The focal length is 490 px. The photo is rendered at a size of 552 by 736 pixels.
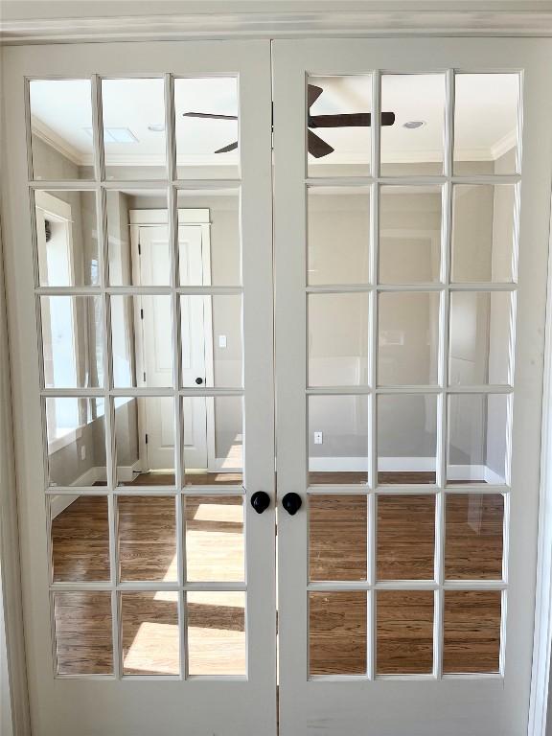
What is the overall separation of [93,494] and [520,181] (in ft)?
5.51

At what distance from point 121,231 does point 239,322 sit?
468mm

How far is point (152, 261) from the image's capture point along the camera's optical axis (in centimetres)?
156

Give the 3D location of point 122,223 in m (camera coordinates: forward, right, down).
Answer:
(1.55, -0.48, -0.45)

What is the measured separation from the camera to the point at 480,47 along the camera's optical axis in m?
1.47

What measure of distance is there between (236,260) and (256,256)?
0.07 metres

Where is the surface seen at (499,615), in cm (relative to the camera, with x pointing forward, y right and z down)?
(164, 75, 83)

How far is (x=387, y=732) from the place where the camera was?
5.31 ft

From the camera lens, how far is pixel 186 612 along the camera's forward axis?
64.2 inches

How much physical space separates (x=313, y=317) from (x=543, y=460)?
87 cm

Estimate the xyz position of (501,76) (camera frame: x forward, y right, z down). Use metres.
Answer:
(1.50, 0.69, -0.89)

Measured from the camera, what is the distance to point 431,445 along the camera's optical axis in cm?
161

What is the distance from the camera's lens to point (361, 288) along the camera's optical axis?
60.5 inches

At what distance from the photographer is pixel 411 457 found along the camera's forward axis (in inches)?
63.6

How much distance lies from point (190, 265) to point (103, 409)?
21.4 inches

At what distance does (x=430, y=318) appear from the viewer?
157 centimetres

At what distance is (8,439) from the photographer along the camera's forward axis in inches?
62.1

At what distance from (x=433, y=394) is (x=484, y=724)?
1110 millimetres
